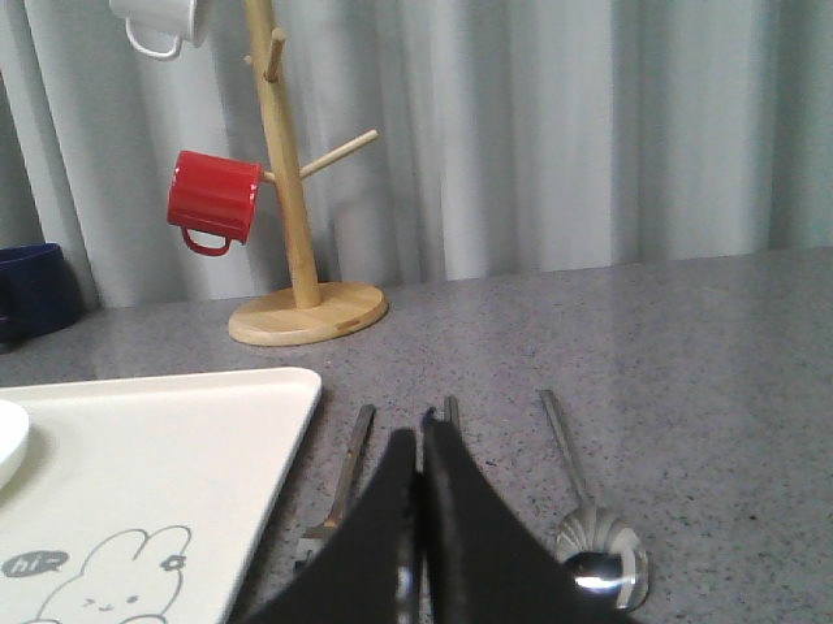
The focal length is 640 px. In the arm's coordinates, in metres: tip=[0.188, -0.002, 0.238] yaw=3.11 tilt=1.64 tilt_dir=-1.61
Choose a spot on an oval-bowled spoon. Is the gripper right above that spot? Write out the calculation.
Oval-bowled spoon: at (600, 549)
Spot straight below the gripper: below the picture
Offset right in the picture ≈ 0.060 m
Offset up in the picture ≈ 0.127 m
Picture right, in the arm's axes = (cos(yaw), sin(yaw)) = (cos(3.11), sin(3.11)) = (-1.000, 0.032)
Picture up, in the arm's axes = (-sin(yaw), cos(yaw)) = (-0.032, -1.000)
Move = offset right × picture right + offset up × picture up = 0.060 × (-1.000, 0.032) + 0.127 × (-0.032, -1.000) = (-0.064, -0.125) m
Target = tip + move = (0.188, -0.002) + (-0.064, -0.125) = (0.124, -0.127) m
Distance to move = √((-0.064)² + (-0.125)²) = 0.140 m
Lined up (within 0.02 m)? 0.140 ≥ 0.02, so no
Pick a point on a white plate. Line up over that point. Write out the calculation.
White plate: at (137, 501)
Spot straight below the gripper: below the picture
Offset right in the picture ≈ -0.169 m
Offset up in the picture ≈ 0.199 m
Picture right, in the arm's axes = (cos(yaw), sin(yaw)) = (cos(3.11), sin(3.11)) = (-1.000, 0.032)
Picture up, in the arm's axes = (-sin(yaw), cos(yaw)) = (-0.032, -1.000)
Move = offset right × picture right + offset up × picture up = -0.169 × (-1.000, 0.032) + 0.199 × (-0.032, -1.000) = (0.163, -0.204) m
Target = tip + move = (0.188, -0.002) + (0.163, -0.204) = (0.351, -0.206) m
Distance to move = √(0.163² + (-0.204)²) = 0.261 m
Lined up before moving (within 0.02 m)? 0.261 ≥ 0.02, so no
